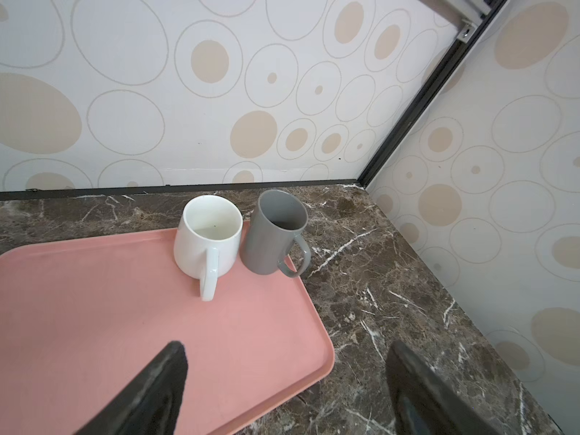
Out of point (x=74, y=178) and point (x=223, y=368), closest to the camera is point (x=223, y=368).
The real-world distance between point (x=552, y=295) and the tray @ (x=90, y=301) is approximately 31.6 in.
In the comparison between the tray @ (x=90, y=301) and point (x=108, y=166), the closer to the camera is the tray @ (x=90, y=301).
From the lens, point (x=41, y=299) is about 10.7 in away.
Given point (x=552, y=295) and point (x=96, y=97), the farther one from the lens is point (x=552, y=295).
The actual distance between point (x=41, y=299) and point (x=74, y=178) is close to 8.0 in.
